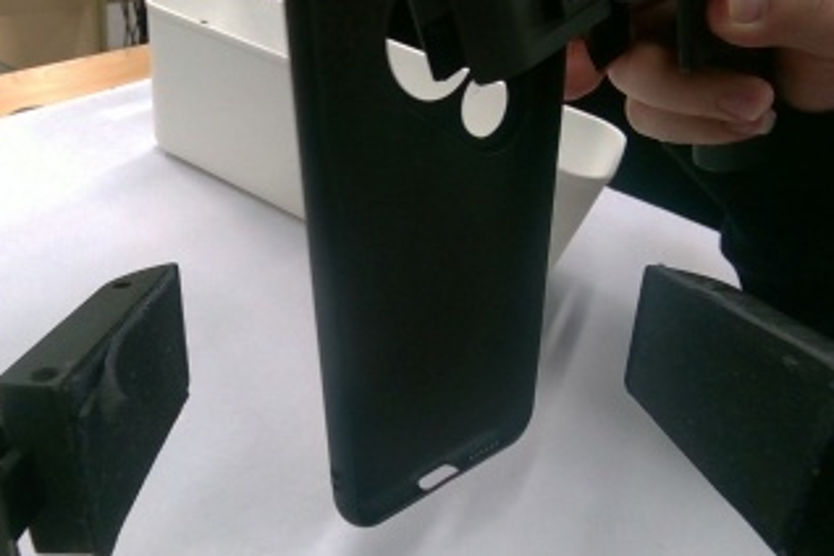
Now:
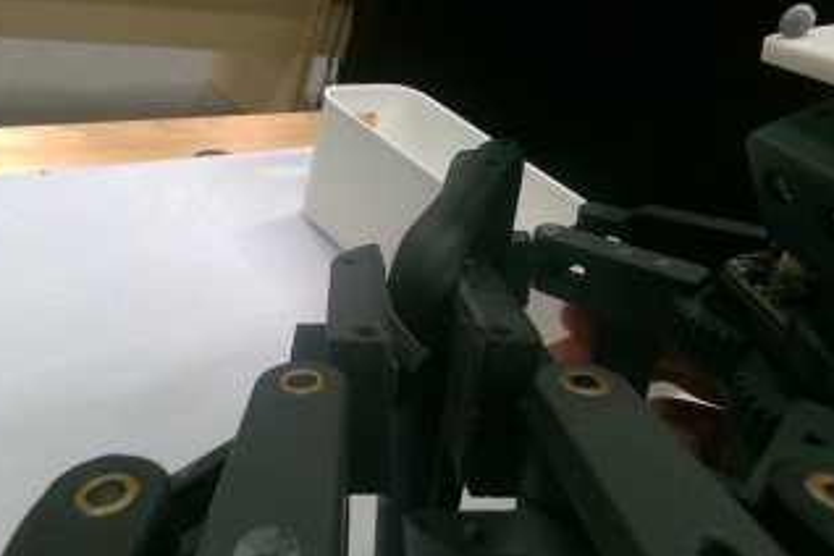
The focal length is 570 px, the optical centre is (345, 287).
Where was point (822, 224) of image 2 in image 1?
moved
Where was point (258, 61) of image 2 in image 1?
[42, 22]
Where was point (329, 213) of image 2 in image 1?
[189, 139]
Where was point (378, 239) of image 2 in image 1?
[252, 151]
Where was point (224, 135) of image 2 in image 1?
[35, 89]
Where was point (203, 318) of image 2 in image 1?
[84, 281]
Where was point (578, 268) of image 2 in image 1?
moved
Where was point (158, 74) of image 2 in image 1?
out of view
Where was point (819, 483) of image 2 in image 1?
on the gripper
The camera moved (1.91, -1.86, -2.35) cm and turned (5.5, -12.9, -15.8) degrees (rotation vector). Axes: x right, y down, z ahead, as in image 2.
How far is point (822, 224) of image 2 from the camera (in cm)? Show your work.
Same point in image 1: it moved, so can't triangulate
Depth by eye ≈ 11.9 cm
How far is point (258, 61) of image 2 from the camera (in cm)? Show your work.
Same point in image 1: (42, 22)
Lens distortion: small
With the camera's turn undone = (42, 22) rotated by (-5.5, 12.9, 15.8) degrees = (263, 54)
Shift in y = 54 − 61 = -7 px, too small to triangulate
Depth by eye ≈ 198.7 cm
